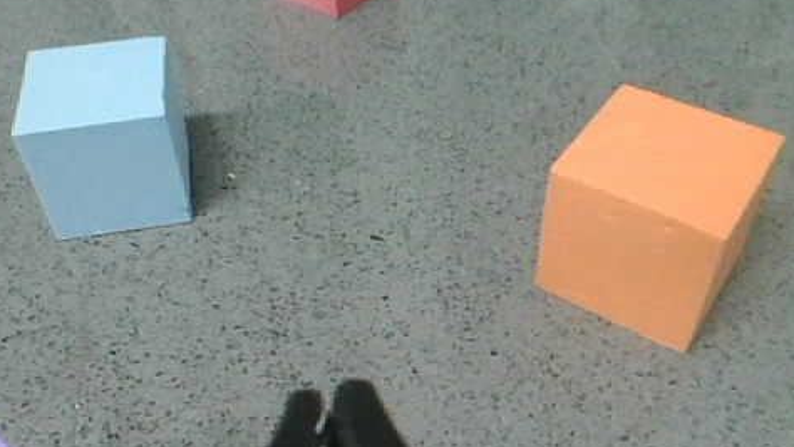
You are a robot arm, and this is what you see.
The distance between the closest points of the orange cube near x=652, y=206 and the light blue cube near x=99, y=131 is 0.147 m.
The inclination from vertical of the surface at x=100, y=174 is 0°.
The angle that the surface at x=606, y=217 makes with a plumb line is 1°.
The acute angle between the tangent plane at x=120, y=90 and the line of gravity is 90°.
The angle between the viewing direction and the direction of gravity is 45°.
